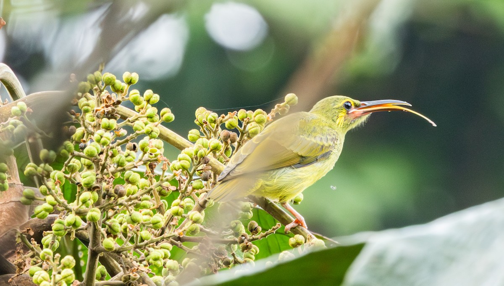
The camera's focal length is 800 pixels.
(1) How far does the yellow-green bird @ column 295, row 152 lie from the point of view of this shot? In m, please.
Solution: 0.533
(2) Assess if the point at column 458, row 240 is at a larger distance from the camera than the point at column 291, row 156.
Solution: no
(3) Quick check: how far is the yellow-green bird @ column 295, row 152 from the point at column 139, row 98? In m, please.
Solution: 0.190
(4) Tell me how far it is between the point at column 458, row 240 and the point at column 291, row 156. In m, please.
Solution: 0.283
